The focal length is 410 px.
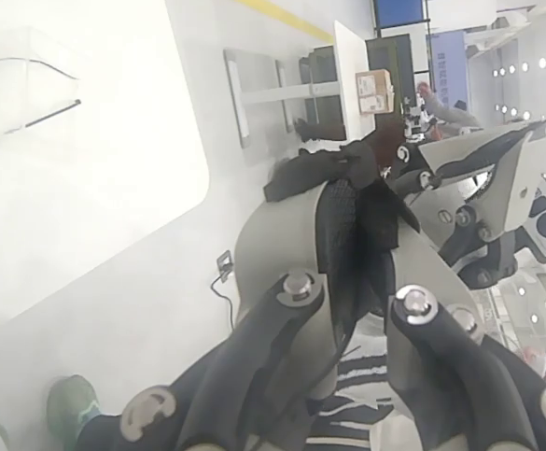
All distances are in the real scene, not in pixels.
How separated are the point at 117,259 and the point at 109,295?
116 mm

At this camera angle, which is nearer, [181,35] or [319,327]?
[319,327]

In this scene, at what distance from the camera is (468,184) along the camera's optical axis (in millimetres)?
194

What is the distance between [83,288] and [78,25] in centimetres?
102.3

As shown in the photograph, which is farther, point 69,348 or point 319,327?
point 69,348

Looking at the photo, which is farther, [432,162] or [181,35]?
[181,35]

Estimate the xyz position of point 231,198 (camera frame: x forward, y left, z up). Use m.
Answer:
(2.162, 0.175, 0.143)

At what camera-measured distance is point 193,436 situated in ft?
0.242

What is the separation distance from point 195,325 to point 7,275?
148.9 centimetres

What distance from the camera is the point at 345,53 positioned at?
194.8cm

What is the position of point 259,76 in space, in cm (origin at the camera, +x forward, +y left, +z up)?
(254.1, 5.3, 91.1)

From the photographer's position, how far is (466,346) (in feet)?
0.253

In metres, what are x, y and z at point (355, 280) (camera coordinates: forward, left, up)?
(0.120, -0.025, -0.016)

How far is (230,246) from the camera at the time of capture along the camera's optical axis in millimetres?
2119

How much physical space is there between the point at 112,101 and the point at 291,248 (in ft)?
1.536

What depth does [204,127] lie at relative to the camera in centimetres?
199.1

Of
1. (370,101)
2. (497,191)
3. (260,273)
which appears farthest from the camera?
(370,101)

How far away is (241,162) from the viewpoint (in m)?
2.262

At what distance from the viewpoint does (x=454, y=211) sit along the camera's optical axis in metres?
0.195

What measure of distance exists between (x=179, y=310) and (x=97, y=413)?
512 mm

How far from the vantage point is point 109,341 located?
1439 mm

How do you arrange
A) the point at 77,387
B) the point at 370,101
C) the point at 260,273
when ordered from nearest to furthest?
the point at 260,273 < the point at 77,387 < the point at 370,101

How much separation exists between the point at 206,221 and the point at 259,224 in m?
1.857
